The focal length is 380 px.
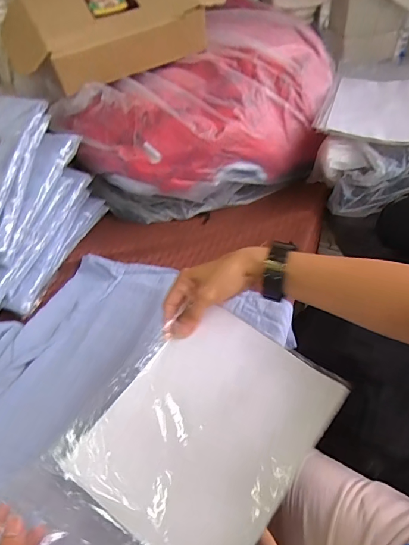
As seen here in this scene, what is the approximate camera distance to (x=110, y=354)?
592mm

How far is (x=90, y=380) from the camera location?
1.840ft

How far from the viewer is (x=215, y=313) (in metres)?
0.475

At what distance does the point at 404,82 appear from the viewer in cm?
82.6

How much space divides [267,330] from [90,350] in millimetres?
276

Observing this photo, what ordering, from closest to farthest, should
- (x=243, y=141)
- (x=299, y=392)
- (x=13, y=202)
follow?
(x=299, y=392), (x=13, y=202), (x=243, y=141)

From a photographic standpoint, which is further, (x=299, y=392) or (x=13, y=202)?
(x=13, y=202)

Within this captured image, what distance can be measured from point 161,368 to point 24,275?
1.100ft

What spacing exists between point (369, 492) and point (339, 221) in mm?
488

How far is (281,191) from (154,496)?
61.9cm

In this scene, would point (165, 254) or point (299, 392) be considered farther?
point (165, 254)

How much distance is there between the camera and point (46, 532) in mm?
335

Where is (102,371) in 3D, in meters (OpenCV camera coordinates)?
(-0.152, 0.150, 0.571)

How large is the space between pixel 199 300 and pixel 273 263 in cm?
9.8

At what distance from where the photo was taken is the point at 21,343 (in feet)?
1.964

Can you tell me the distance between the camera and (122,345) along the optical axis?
1.983ft

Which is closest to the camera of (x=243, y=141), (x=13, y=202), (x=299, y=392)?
(x=299, y=392)

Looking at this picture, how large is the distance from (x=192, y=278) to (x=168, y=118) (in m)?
0.315

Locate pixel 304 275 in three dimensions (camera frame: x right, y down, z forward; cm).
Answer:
(11.4, 0.4, 43.1)

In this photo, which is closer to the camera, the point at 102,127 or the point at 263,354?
the point at 263,354

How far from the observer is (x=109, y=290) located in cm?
69.0

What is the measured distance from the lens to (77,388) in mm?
552

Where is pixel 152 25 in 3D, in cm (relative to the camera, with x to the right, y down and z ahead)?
(-8.3, -40.2, 67.7)
